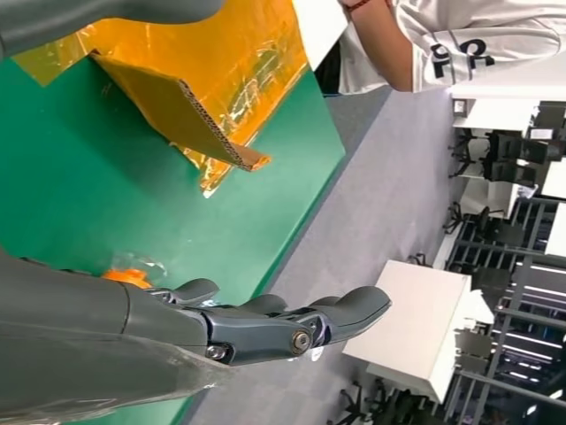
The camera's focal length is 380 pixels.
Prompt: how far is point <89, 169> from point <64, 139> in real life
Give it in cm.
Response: ~3.9 cm

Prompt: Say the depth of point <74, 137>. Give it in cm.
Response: ~37.0 cm

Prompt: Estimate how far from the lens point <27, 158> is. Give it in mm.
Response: ~339 mm

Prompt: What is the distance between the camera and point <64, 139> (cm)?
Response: ~36.2 cm

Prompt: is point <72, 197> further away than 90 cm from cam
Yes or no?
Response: no

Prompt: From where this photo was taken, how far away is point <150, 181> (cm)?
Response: ~45.5 cm

